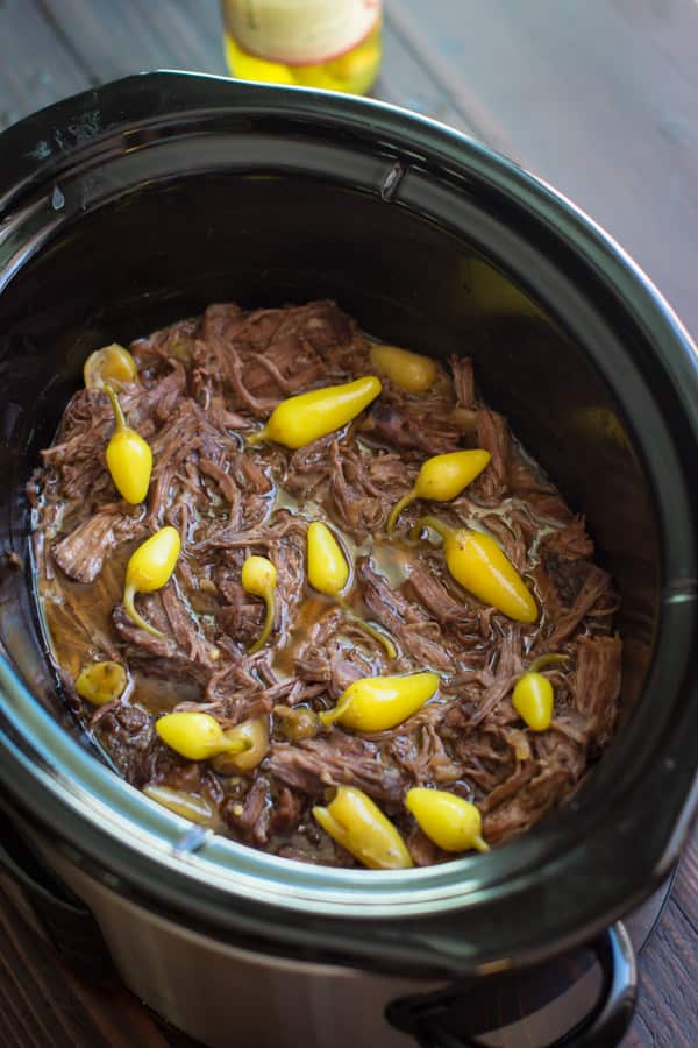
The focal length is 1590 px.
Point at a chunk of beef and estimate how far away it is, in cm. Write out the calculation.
Location: (335, 766)
Edge pixels: (268, 757), (401, 776)
Size in the image = √((401 - 268)² + (776 - 757)²) = 134 px
Actual size ≈ 4.9 cm
Depth = focal length · actual size / size in the image = 1590 · 4.9 / 134 = 58.1 cm
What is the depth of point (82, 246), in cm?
61.2
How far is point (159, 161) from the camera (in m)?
0.605
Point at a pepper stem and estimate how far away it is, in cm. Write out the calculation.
Location: (265, 625)
Edge pixels: (254, 653), (272, 590)
Size in the image = √((272 - 254)² + (653 - 590)²) = 66 px
Actual size ≈ 2.5 cm
Depth = focal length · actual size / size in the image = 1590 · 2.5 / 66 = 60.2 cm
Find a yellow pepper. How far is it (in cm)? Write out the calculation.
Location: (335, 575)
Edge pixels: (308, 526), (389, 658)
Size in the image = √((389 - 308)² + (658 - 526)²) = 155 px
Actual size ≈ 6.0 cm
Depth = focal length · actual size / size in the image = 1590 · 6.0 / 155 = 61.5 cm
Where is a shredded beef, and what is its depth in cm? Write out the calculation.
Location: (307, 623)
Edge pixels: (65, 418), (586, 763)
Size in the image = √((586 - 65)² + (763 - 418)²) = 625 px
Actual size ≈ 24.4 cm
Depth = focal length · actual size / size in the image = 1590 · 24.4 / 625 = 62.1 cm
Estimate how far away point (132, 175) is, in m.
0.604
